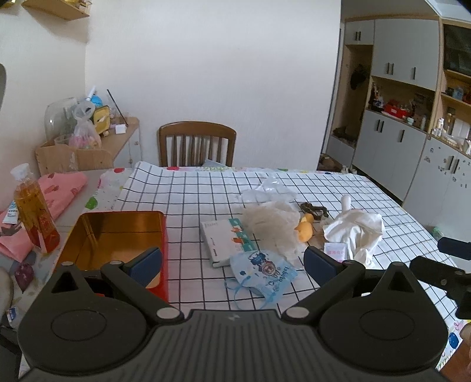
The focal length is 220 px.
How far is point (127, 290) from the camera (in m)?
0.07
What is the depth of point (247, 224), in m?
0.47
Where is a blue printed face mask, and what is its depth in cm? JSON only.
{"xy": [264, 273], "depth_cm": 36.7}
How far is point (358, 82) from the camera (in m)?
2.57
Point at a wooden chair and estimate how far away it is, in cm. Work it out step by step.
Pixel: (197, 144)
Edges: (157, 144), (235, 144)
Span in the image = 235 - 157 = 78 px
Actual span ≈ 46.0 cm
Distance = focal length × actual span / span in the image = 220 × 46.0 / 78 = 129.7 cm
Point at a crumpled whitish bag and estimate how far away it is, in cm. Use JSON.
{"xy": [270, 223], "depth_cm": 43.5}
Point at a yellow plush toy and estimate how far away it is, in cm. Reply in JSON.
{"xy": [304, 229], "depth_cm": 44.9}
